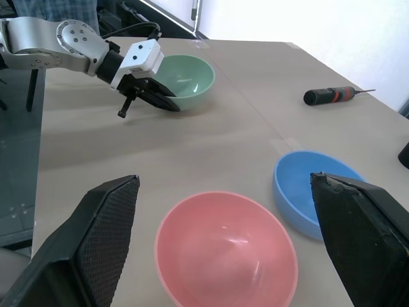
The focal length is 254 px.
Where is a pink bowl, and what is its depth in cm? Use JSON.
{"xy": [226, 245], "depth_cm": 29.1}
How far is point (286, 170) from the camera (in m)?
0.348
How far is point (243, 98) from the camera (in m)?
0.544
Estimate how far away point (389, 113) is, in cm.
61.5
